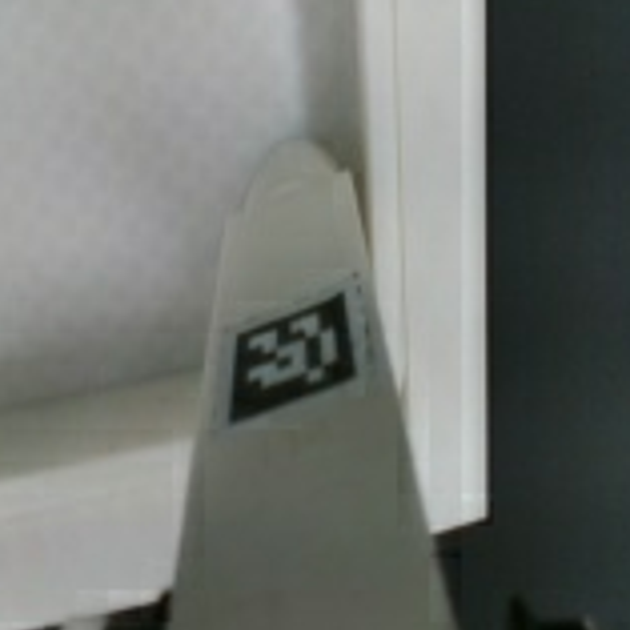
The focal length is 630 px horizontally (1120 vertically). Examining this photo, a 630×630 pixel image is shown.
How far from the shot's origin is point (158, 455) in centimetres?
17.2

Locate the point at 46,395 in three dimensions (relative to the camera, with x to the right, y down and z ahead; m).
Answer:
(-0.082, 0.014, 0.193)

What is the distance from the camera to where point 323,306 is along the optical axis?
115 mm

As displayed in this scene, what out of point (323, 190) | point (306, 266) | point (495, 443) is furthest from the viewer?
point (495, 443)

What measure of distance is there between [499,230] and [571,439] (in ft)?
0.161

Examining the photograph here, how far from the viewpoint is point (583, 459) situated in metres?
0.208

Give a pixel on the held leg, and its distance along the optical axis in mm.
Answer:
[302, 547], 76 mm

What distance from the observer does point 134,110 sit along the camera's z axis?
176mm

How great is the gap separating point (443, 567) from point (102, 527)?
110mm

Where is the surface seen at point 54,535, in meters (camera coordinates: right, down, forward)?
(-0.072, 0.034, 0.174)

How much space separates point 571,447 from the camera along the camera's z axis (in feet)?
0.679

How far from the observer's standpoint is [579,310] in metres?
0.197

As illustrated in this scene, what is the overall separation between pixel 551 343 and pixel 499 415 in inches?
0.80

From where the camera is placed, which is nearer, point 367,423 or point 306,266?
point 367,423

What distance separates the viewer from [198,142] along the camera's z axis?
179mm

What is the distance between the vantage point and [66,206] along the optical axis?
0.181 m

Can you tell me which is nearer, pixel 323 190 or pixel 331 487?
pixel 331 487

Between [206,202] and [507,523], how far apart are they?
0.115 metres
